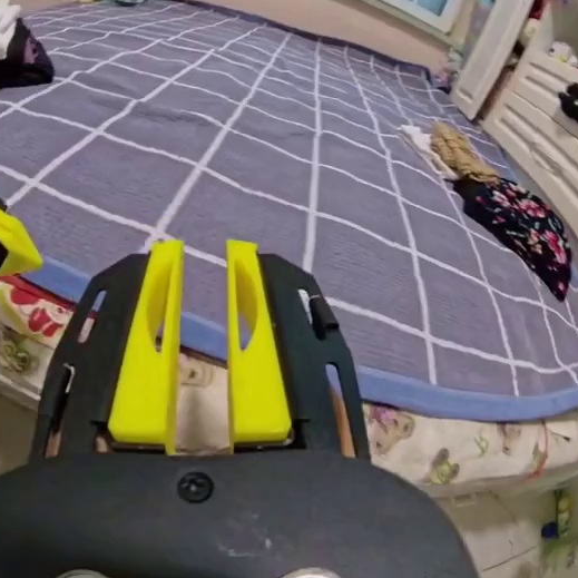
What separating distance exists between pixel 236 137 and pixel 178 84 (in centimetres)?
27.3

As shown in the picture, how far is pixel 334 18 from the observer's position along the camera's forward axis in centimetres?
157.8

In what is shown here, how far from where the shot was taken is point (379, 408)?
34.5 cm

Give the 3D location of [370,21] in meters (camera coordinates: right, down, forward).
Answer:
(0.643, -1.701, 1.579)

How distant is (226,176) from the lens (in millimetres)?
476

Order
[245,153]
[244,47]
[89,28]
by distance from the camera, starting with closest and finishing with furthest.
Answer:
1. [245,153]
2. [89,28]
3. [244,47]

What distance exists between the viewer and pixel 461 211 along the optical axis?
0.755 metres

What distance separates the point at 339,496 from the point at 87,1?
7.948ft

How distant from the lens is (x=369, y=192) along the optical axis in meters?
0.618

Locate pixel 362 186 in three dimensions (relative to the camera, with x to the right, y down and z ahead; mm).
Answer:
(157, -205, 621)

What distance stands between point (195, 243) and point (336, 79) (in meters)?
1.189

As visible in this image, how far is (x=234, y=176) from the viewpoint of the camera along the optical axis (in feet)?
1.587

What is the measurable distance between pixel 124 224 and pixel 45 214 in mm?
104

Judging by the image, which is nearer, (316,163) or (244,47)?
(316,163)

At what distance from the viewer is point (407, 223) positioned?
0.600m

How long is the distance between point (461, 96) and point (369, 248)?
70.53 inches

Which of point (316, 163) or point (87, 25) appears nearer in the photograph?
point (316, 163)

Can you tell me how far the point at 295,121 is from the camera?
2.344 ft

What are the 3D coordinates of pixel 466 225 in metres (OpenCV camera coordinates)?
(0.442, -0.140, 0.712)

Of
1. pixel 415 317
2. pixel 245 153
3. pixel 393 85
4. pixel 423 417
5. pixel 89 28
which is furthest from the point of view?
pixel 393 85

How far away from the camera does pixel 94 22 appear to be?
2.710ft

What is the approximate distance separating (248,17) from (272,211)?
1.982 meters

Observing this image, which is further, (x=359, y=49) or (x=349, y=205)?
(x=359, y=49)
